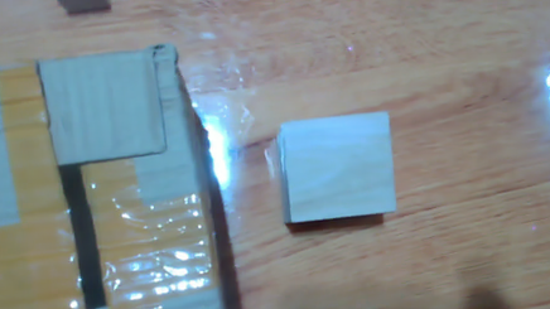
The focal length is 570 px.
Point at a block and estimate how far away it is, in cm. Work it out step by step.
Position in the image: (334, 149)
Opposite edges: (281, 172), (392, 162)
Size in the image = sqrt((392 - 281)^2 + (172 - 162)^2) = 111 px
Actual size: about 6.2 cm
Depth = focal length * actual size / size in the image = 570 * 6.2 / 111 = 31.8 cm
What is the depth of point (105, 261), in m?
0.26
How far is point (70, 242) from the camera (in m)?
0.26
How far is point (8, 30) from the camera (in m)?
0.37
